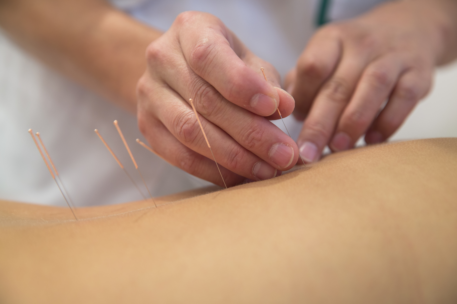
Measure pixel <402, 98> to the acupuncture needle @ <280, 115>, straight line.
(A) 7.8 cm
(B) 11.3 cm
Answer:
(B)
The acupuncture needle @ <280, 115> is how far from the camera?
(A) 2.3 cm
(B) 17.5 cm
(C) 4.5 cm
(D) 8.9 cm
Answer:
(B)
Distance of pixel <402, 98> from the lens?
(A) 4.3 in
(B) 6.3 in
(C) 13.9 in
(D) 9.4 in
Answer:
(D)
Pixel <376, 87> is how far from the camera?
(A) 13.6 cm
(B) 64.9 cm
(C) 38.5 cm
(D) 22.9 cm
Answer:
(D)
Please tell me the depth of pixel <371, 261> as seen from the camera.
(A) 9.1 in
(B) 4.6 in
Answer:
(B)
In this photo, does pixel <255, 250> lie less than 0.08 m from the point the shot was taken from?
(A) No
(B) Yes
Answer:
(A)
